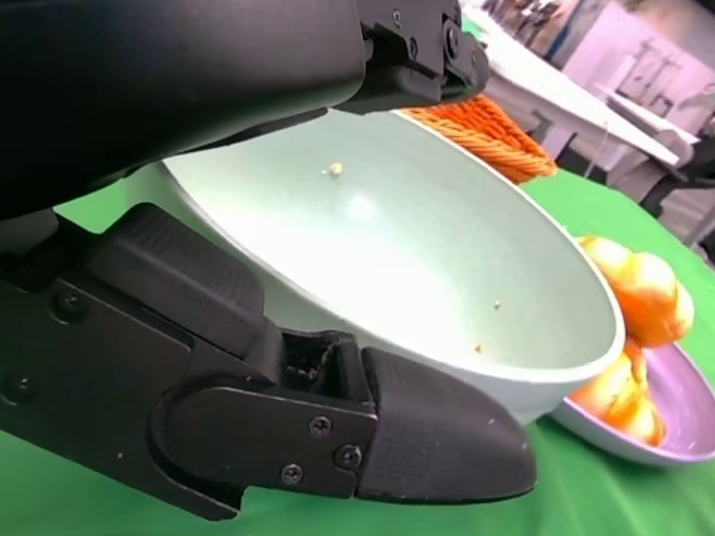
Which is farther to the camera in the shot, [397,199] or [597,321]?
[397,199]

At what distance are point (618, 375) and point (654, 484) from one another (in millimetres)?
65

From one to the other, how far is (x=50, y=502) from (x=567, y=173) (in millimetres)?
769

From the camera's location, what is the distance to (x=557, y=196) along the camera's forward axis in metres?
0.696

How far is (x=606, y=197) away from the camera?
31.68 inches

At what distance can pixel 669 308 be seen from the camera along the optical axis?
1.140 feet

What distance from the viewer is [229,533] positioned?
19.1cm

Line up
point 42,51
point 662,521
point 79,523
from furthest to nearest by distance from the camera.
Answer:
point 662,521, point 79,523, point 42,51

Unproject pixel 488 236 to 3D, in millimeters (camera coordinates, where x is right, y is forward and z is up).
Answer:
(71, 315, 17)

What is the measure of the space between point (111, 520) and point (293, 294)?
114mm

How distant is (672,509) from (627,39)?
6.093m

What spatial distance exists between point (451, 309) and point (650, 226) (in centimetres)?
60.4

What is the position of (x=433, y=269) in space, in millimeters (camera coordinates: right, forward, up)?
(42, 323, -1)

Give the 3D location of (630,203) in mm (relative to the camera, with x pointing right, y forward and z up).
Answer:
(401, 838, 94)

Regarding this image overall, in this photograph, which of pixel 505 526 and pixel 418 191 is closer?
pixel 505 526

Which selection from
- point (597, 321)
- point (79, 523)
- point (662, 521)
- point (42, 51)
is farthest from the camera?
point (662, 521)

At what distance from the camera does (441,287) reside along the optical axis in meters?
0.317

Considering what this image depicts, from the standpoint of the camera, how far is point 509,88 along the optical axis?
1.135m

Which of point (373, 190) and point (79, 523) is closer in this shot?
point (79, 523)

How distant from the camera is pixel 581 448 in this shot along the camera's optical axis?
309 millimetres

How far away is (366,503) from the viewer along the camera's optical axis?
22.3cm

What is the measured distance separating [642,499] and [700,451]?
0.057 meters

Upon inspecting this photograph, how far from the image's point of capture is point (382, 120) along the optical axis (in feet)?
1.020
